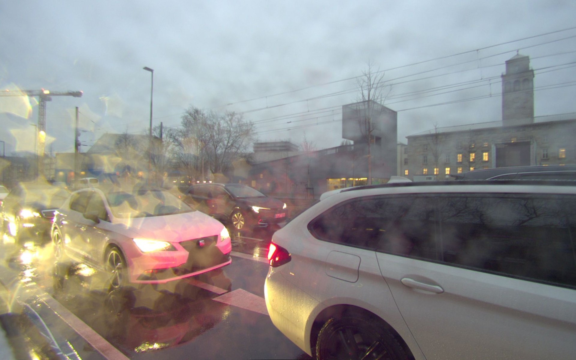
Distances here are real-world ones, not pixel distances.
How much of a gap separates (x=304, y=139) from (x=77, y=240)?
21777 millimetres

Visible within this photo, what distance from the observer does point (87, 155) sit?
30336 mm

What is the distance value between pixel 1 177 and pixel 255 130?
2014 inches

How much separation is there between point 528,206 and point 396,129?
168 feet

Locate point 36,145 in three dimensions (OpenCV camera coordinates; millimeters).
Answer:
(-31554, -4103, 38197)

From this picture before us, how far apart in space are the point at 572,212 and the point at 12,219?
12.2 meters

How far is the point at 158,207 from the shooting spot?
6.33 m

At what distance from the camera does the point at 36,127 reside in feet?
125

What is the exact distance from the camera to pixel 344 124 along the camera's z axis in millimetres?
45167

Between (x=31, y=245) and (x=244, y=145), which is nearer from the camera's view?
(x=31, y=245)

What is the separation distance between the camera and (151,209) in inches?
235

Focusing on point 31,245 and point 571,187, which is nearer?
point 571,187

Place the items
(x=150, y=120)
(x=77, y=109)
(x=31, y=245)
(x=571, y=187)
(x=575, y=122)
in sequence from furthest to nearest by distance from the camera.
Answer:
(x=575, y=122) → (x=77, y=109) → (x=150, y=120) → (x=31, y=245) → (x=571, y=187)

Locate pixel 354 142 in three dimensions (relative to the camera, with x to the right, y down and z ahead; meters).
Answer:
(11.30, -5.75, 47.89)

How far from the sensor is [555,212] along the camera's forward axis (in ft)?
5.06

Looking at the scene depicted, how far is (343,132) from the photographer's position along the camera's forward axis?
45138 millimetres

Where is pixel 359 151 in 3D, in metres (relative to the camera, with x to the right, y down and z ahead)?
(11.01, -3.90, 43.51)

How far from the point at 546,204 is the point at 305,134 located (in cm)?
2487

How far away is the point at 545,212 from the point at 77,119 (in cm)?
4103

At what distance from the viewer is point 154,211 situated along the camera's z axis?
6.02 m

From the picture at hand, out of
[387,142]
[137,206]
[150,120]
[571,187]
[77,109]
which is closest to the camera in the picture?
[571,187]

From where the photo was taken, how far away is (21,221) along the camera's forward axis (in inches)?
336

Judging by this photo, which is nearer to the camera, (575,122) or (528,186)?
(528,186)
